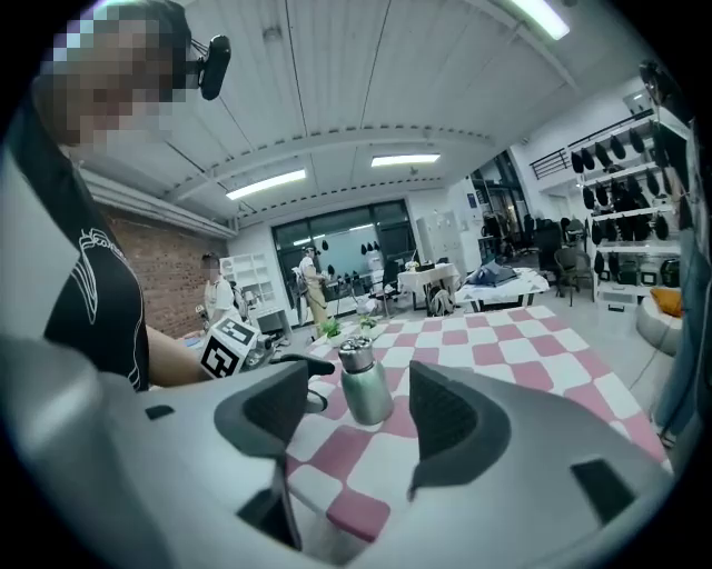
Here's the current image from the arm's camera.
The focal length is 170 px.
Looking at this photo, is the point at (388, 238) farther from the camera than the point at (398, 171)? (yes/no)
yes

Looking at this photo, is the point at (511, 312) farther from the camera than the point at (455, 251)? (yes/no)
no

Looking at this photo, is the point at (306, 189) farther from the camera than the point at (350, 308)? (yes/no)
no

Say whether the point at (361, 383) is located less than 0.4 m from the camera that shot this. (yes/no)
yes

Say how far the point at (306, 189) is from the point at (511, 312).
about 3.61 m

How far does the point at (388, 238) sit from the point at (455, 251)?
about 1.65 m

